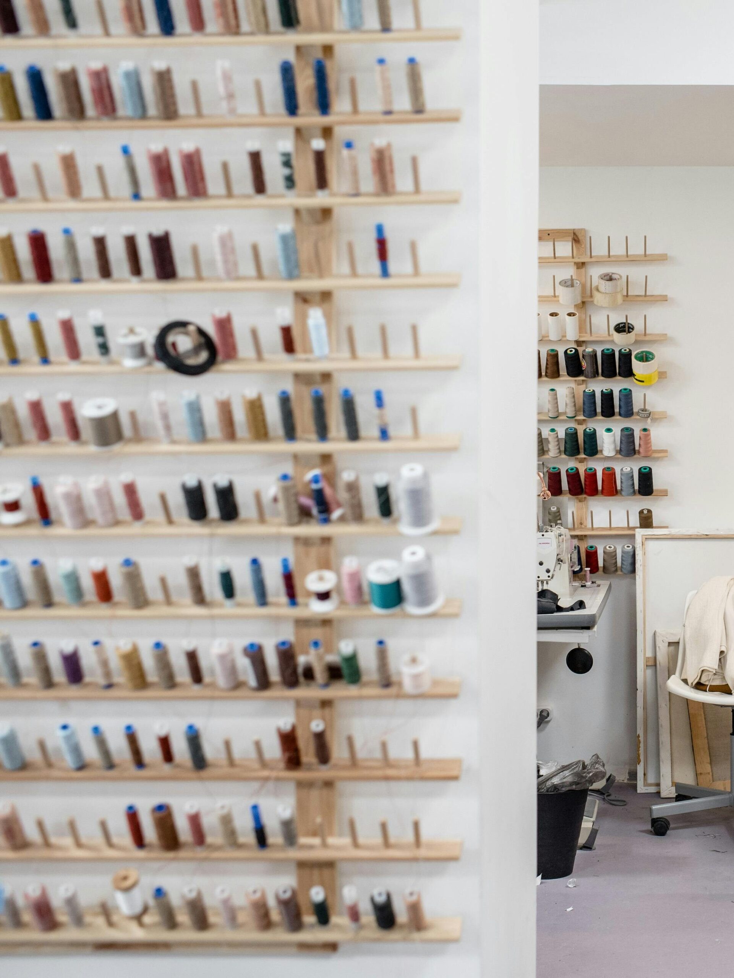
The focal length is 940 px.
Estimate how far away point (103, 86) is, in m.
1.922
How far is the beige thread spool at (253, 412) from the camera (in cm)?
197.2
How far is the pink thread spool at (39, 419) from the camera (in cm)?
200.4
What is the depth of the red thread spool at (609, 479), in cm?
515.2
